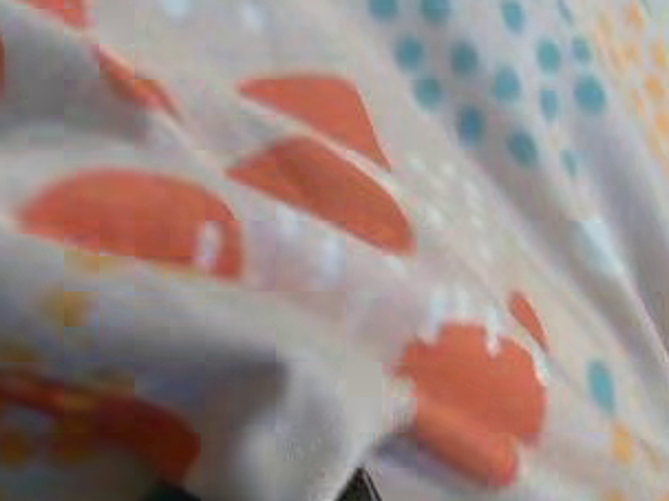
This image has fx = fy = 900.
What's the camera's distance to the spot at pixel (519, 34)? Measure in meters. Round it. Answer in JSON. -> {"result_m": 0.17}
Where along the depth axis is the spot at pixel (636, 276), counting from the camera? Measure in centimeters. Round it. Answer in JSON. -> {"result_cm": 18}
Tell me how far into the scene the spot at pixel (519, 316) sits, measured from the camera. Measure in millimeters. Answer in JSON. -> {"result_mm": 144}
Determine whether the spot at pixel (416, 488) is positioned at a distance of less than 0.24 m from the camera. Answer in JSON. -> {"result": true}
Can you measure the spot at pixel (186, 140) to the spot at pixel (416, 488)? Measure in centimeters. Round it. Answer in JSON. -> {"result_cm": 5}
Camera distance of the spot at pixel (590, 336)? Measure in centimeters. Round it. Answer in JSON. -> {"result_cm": 16}
